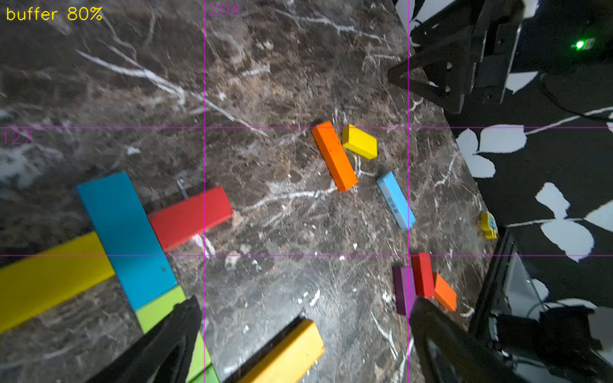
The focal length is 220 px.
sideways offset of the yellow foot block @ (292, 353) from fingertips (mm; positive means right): -8
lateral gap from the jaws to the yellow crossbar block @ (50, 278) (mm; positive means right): -152
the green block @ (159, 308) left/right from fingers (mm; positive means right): -102
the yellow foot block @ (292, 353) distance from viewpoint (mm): 196
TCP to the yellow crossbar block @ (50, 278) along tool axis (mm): 30
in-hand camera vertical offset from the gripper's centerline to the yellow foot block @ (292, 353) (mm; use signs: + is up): -129
